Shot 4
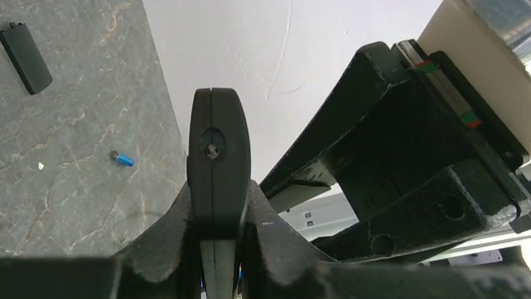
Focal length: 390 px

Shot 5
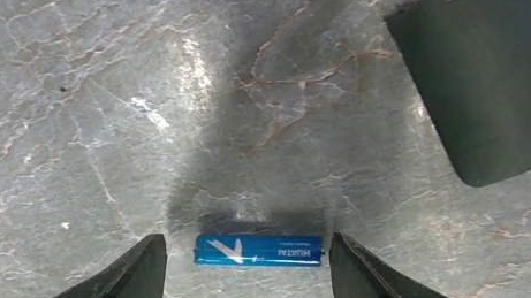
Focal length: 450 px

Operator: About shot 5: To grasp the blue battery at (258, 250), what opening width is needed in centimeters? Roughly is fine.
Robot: 1 cm
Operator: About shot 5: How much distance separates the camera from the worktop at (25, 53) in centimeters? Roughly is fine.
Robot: 14 cm
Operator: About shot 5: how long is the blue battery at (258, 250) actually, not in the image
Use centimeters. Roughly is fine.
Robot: 4 cm
